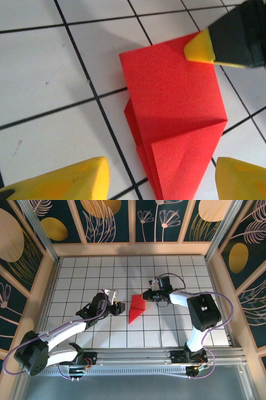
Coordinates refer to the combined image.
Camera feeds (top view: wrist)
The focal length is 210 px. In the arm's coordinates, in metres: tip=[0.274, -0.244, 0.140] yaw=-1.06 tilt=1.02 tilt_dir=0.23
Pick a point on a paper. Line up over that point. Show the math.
Paper: pixel (173, 99)
Going straight down, the gripper lands at: (103, 186)
Offset right in the image ≈ 0.055 m
Offset up in the image ≈ 0.084 m
Image right, in the arm's axes = (cos(yaw), sin(yaw)) = (cos(-1.06), sin(-1.06)) = (0.489, -0.872)
Image up, in the arm's axes = (-sin(yaw), cos(yaw)) = (0.872, 0.489)
Move = offset right × image right + offset up × image up = 0.055 × (0.489, -0.872) + 0.084 × (0.872, 0.489) = (0.100, -0.007) m
New position = tip + move = (0.274, -0.244) + (0.100, -0.007) = (0.374, -0.251) m
Length of the move = √(0.100² + (-0.007)²) = 0.100 m
Already lined up (within 0.02 m)? 0.100 ≥ 0.02, so no
